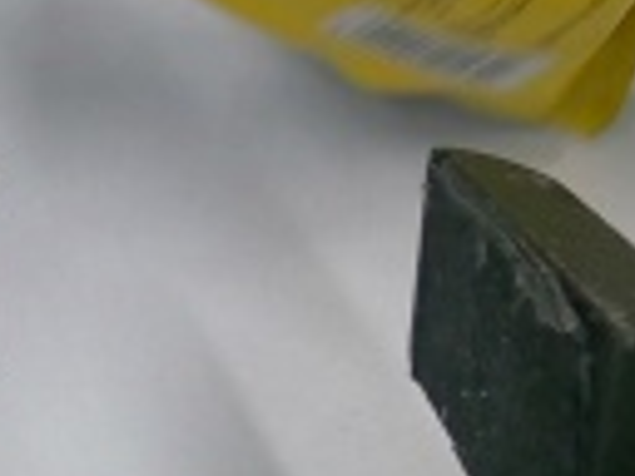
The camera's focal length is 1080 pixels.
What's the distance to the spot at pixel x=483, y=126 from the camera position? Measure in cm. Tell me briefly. The spot at pixel x=483, y=126 sits about 20.0 centimetres away.
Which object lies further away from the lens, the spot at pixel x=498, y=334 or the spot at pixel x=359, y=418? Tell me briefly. The spot at pixel x=359, y=418 is further away.
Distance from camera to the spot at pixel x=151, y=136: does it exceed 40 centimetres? no
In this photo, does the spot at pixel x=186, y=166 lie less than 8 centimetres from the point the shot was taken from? no
